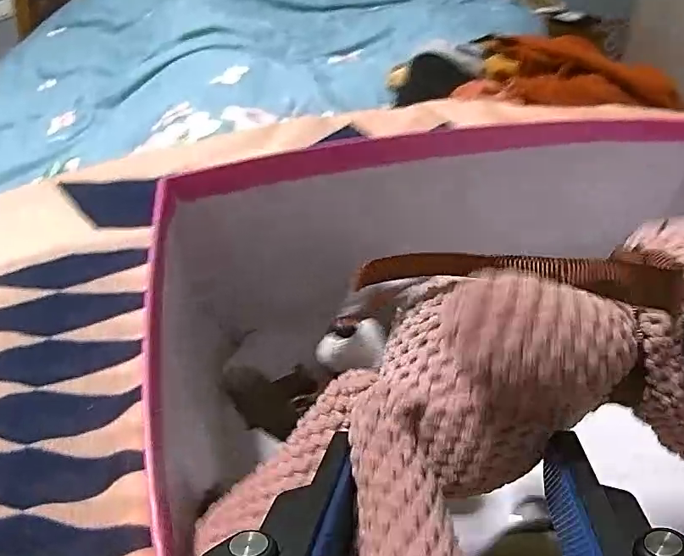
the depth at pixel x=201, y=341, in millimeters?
It's roughly 214 millimeters from the lens.
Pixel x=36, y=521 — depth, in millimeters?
It's about 204 millimeters away.
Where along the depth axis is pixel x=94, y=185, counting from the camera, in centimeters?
It's about 40.2 centimeters away.
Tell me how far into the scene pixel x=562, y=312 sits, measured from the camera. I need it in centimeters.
9.5 centimeters or so.
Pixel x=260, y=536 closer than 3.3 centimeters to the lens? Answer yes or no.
no
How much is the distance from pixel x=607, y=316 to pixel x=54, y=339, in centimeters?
I'd say 30.3 centimeters.
